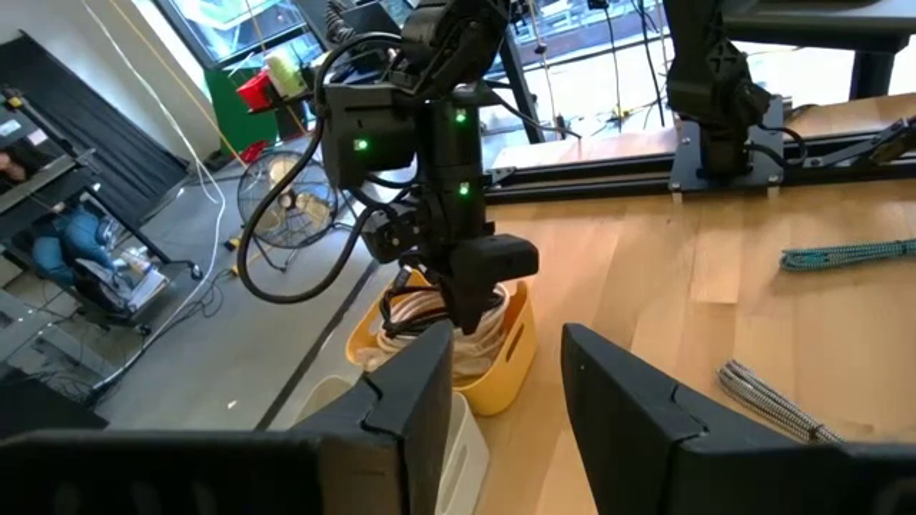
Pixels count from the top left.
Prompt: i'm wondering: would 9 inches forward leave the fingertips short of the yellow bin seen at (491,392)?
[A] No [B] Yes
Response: B

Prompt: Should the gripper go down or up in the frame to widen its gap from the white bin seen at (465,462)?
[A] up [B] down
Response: A

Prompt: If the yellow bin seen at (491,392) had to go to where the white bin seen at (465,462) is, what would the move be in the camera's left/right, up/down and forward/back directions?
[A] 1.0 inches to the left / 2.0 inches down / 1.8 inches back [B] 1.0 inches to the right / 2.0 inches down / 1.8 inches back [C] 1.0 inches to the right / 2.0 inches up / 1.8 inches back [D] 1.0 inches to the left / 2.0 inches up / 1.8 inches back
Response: A

